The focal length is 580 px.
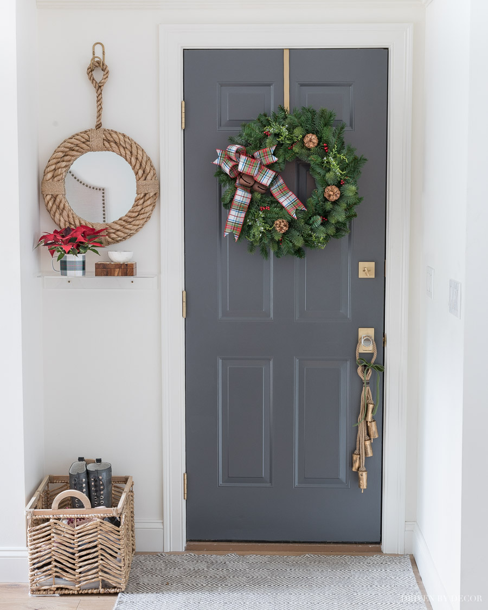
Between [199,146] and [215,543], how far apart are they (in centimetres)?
168

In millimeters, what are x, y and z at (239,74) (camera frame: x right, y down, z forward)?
(-19, -927, 2316)

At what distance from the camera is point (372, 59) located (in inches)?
90.2

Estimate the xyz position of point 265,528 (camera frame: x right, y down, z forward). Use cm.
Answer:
(9, 96, 248)

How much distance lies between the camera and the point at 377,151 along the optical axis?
2.33 meters

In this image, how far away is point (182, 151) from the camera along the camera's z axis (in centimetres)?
235

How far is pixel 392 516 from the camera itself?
2436 mm

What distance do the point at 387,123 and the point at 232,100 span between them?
64 cm

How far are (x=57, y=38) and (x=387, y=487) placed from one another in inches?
90.3

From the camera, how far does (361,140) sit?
91.6 inches

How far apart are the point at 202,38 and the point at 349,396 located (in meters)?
1.57

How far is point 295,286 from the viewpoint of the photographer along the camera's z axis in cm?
239

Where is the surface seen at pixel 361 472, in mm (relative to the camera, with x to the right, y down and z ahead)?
(490, 697, 2395)

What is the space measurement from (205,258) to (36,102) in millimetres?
926

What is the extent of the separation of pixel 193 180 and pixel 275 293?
576 millimetres

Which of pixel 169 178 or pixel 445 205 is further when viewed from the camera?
pixel 169 178

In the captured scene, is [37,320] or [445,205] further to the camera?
[37,320]

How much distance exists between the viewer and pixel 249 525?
248 cm

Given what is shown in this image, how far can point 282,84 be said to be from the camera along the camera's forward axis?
231 cm

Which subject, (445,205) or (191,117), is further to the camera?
(191,117)

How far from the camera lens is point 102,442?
247 centimetres
